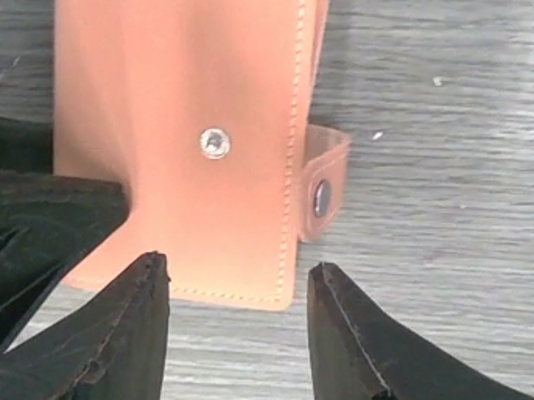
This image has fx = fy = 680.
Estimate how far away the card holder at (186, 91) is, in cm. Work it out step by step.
Actual span ~ 8.6 cm
Edge pixels: (54, 124), (340, 131)
Span in pixels = sqrt((340 - 54)**2 + (131 - 124)**2) = 286 px
Depth = focal length * actual span / span in pixels = 680 * 8.6 / 286 = 20.4 cm
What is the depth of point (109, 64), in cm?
19.0
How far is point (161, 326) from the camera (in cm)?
13.7
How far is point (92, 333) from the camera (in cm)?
9.9
